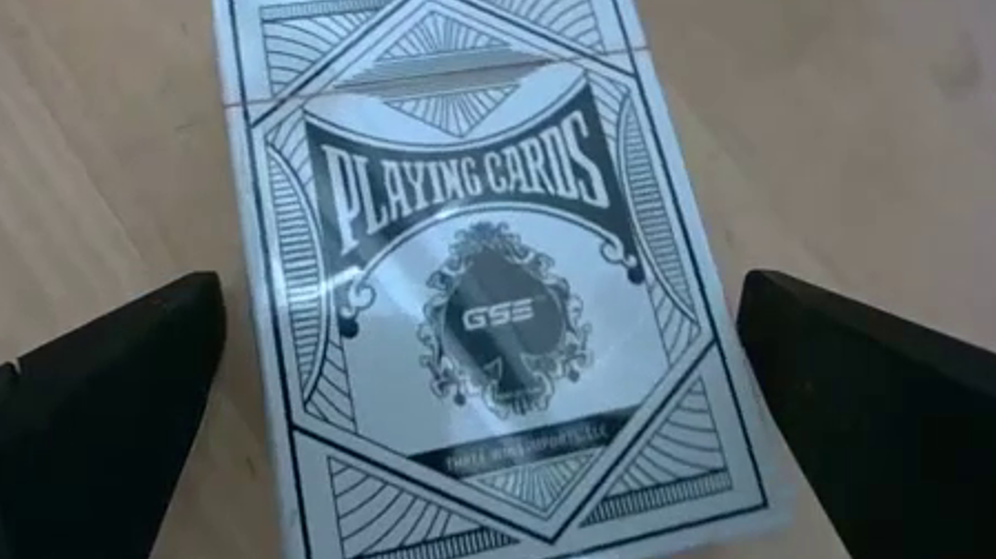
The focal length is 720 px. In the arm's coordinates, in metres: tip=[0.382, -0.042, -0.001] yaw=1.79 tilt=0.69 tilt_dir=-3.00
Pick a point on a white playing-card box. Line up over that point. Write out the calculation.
White playing-card box: pixel (471, 238)
Going straight down, the gripper lands at: (479, 296)
Gap right in the image ≈ -0.004 m
Gap up in the image ≈ 0.005 m
Image right, in the arm's axes = (cos(yaw), sin(yaw)) = (cos(1.79), sin(1.79)) = (-0.217, 0.976)
Image up, in the arm's axes = (-sin(yaw), cos(yaw)) = (-0.976, -0.217)
Move = gap right · image right + gap up · image up = -0.004 · (-0.217, 0.976) + 0.005 · (-0.976, -0.217) = (-0.004, -0.005) m
Target = tip + move = (0.382, -0.042) + (-0.004, -0.005) = (0.378, -0.047) m
Length of the move = √((-0.004)² + (-0.005)²) = 0.006 m
Lined up to begin with (within 0.02 m)? 0.006 < 0.02, so yes
